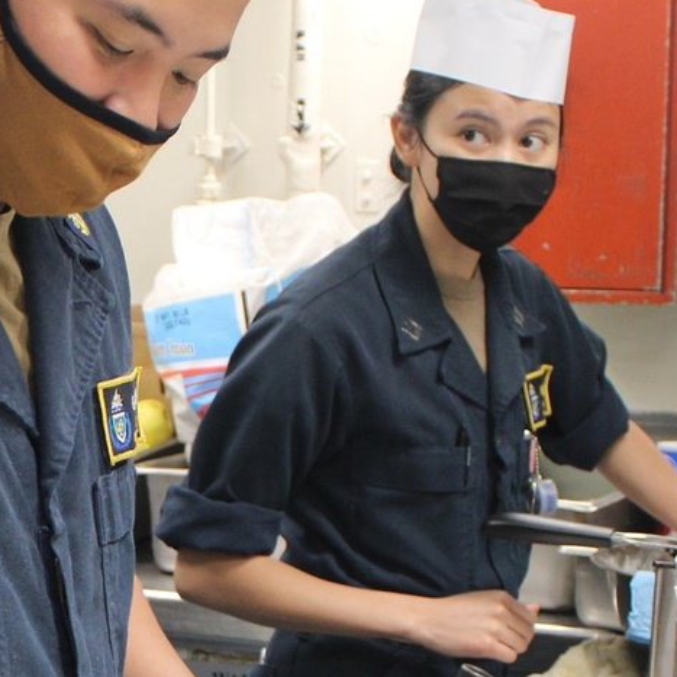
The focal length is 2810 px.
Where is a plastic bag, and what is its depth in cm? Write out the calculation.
Location: (228, 286)
Edge pixels: (161, 379), (305, 193)
Span in pixels = sqrt((305 - 161)^2 + (379 - 193)^2) = 235 px
Physical span ≈ 33.4 cm
Depth = focal length * physical span / span in pixels = 2810 * 33.4 / 235 = 399.4 cm
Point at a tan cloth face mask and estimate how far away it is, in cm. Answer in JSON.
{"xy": [36, 122], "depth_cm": 186.6}
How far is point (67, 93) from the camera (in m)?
1.850
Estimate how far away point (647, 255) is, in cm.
375.1
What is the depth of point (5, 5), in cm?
184.2
